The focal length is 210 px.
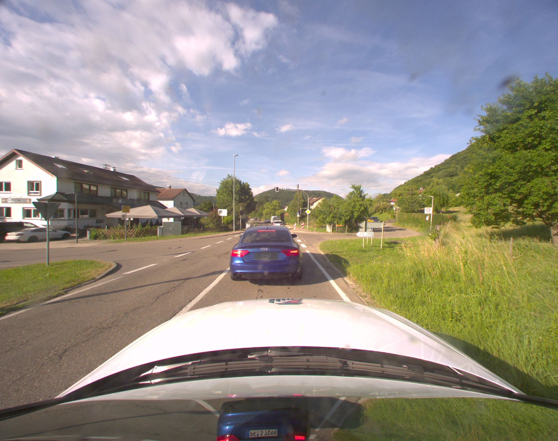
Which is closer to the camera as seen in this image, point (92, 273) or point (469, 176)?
point (92, 273)

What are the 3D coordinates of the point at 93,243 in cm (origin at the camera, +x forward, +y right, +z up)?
(1860, -1685, -217)

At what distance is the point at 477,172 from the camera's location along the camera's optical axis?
32.0ft

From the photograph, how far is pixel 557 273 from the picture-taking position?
13.5ft

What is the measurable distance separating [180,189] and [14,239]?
34331 millimetres

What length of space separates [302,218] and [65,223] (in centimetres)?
4222

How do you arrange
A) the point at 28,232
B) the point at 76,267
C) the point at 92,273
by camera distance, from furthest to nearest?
the point at 28,232 → the point at 76,267 → the point at 92,273

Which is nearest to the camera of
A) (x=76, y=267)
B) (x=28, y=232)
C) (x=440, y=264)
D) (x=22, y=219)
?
(x=440, y=264)

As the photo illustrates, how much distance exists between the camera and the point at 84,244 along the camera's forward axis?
730 inches

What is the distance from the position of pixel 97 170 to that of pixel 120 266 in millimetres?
35675

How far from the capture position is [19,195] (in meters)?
25.1

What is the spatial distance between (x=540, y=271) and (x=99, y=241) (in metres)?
27.9

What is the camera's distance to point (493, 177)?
10.1 m

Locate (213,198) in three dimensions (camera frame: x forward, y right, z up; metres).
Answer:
(74.94, -24.92, 7.49)

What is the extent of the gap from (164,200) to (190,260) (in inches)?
1876

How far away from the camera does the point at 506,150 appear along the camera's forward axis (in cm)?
1013

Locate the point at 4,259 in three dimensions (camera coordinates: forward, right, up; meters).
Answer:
(11.62, -15.50, -2.19)

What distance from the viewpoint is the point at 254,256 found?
4.65 meters

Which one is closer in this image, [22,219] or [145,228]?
[145,228]

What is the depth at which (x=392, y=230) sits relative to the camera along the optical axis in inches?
1216

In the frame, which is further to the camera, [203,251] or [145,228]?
[145,228]

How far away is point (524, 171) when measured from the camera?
8.80 m

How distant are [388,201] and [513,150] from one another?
243ft
